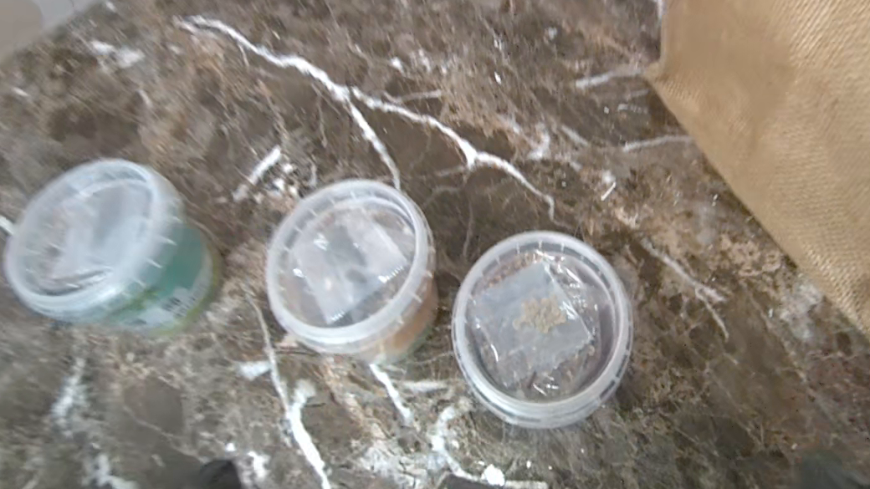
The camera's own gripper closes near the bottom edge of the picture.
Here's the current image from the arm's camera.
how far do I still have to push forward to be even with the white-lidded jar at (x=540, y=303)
~114 millimeters
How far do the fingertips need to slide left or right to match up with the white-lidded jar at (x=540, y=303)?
8 millimeters right
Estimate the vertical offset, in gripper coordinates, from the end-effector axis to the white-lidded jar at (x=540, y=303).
57 millimeters down
